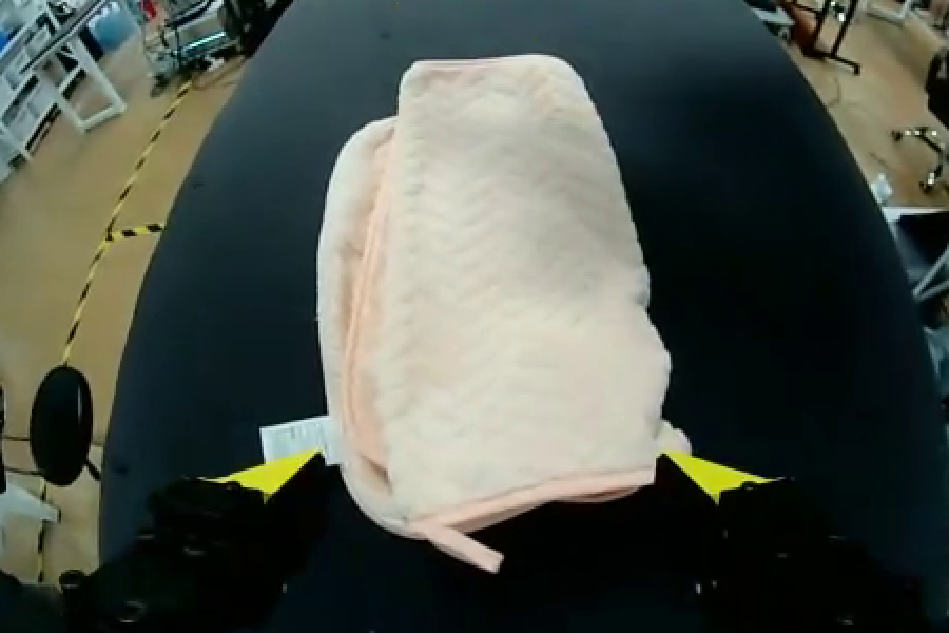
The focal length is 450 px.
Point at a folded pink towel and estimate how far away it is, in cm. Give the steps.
Position in the image: (498, 296)
Edges: (321, 352), (646, 268)
Apparent span = sqrt((646 - 321)^2 + (352 - 268)^2) = 336 px
True span ≈ 19.7 cm
Depth = focal length * true span / apparent span = 450 * 19.7 / 336 = 26.4 cm
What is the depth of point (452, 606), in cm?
19.5
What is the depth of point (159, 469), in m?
0.236
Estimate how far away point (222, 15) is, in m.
1.585
